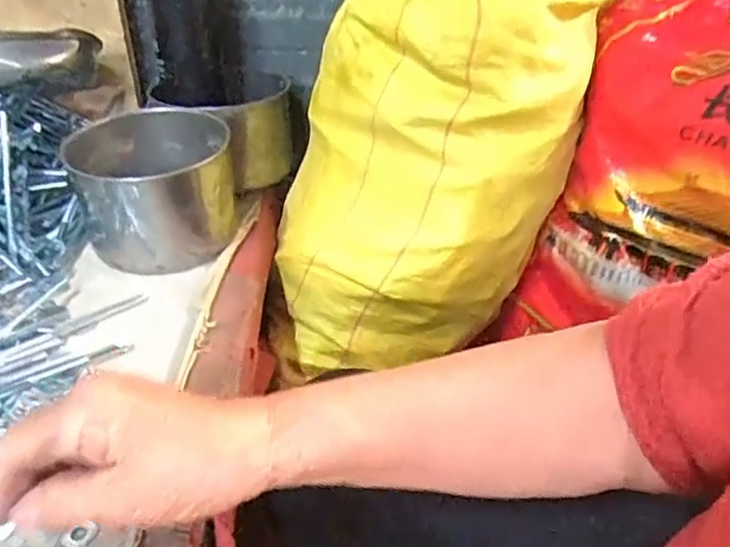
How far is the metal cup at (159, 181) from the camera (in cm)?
57.6
